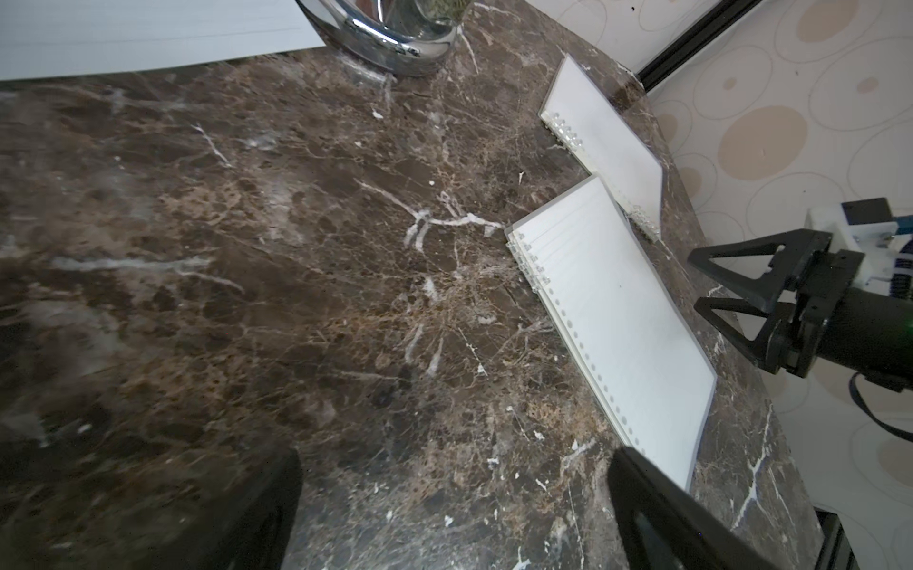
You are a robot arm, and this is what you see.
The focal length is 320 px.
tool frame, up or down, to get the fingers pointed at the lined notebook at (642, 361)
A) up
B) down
B) down
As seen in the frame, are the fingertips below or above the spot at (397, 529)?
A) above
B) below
A) above
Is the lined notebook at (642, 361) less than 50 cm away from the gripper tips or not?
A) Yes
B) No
A) Yes
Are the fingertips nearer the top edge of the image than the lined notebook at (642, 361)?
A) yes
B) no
B) no
